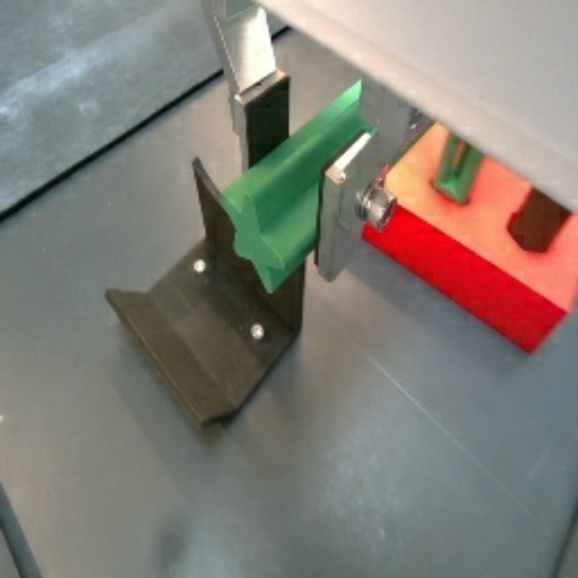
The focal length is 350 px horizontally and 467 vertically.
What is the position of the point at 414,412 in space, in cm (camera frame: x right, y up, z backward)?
(10.2, -7.2, -27.2)

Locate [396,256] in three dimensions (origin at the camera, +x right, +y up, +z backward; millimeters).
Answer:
(108, 23, -334)

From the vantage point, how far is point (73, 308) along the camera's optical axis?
0.32 meters

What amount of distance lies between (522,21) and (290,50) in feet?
1.67

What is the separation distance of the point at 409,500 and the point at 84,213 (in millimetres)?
363

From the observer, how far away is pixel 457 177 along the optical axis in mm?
302

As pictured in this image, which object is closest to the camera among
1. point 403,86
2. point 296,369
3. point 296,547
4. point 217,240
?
point 403,86

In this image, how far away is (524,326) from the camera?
0.928 feet

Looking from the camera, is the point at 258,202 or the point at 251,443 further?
the point at 251,443

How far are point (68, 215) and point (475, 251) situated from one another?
389mm

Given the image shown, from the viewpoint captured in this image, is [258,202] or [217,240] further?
[217,240]

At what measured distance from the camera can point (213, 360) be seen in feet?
0.93

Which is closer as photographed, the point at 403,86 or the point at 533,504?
the point at 403,86

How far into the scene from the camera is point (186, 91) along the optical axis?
1.483 feet

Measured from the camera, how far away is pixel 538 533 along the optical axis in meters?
0.23

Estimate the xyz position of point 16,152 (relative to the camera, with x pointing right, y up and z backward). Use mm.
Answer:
(-276, 107, -363)

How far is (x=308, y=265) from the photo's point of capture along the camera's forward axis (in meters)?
0.34

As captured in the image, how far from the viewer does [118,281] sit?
32.8 cm

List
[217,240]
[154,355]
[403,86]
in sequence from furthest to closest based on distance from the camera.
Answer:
[217,240], [154,355], [403,86]

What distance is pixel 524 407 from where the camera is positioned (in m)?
0.27

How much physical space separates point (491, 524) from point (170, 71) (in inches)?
18.84

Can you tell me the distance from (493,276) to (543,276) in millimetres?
34

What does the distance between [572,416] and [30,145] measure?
0.53 metres
